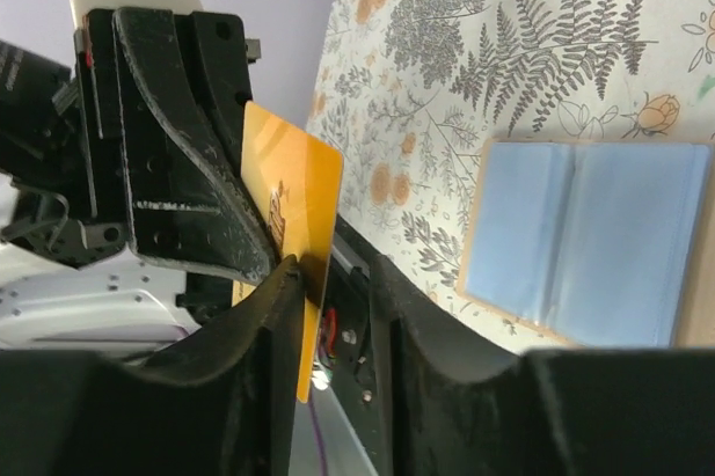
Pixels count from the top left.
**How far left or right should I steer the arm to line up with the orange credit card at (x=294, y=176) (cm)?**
1.2 left

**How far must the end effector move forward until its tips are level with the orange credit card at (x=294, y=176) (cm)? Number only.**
1.6

